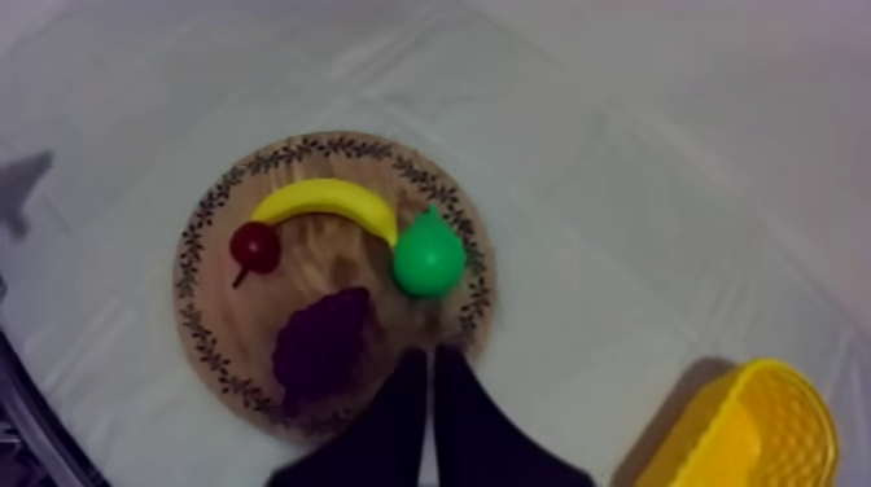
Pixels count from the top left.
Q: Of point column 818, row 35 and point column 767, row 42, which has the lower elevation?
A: point column 767, row 42
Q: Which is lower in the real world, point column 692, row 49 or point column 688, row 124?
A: point column 688, row 124
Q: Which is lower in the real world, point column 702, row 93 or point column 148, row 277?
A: point column 148, row 277
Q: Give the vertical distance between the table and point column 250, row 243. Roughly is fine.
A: 4 centimeters
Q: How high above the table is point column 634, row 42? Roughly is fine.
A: 8 centimeters
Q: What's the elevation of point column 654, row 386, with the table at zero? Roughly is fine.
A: 0 centimeters
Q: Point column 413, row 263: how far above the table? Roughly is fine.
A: 5 centimeters
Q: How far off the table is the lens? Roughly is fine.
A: 45 centimeters
